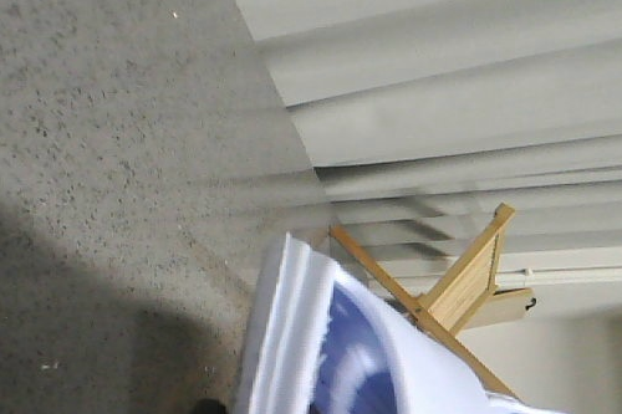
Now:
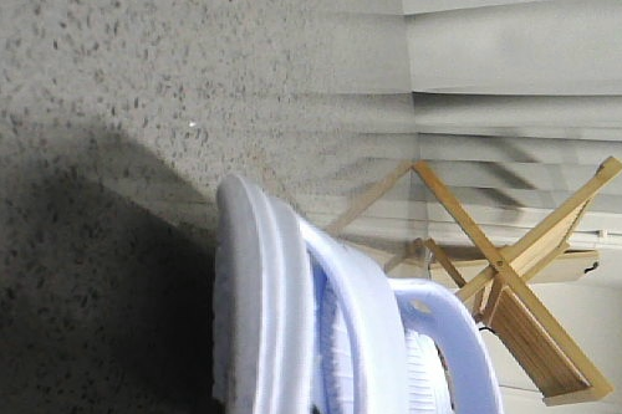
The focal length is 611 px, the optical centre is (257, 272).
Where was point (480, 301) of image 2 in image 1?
hidden
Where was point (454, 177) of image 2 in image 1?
[377, 236]
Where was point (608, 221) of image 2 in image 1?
[528, 260]
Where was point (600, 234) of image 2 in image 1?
[526, 272]
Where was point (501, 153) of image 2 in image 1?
[413, 211]
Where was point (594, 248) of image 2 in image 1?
[524, 285]
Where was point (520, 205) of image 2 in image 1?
[445, 255]
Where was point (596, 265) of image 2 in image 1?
[535, 301]
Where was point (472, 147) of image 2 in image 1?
[386, 208]
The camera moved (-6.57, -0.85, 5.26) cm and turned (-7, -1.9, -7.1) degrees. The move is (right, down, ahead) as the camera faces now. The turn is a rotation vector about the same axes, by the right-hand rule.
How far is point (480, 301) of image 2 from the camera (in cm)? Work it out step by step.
In image 1: hidden, so can't triangulate
Depth: about 98.7 cm
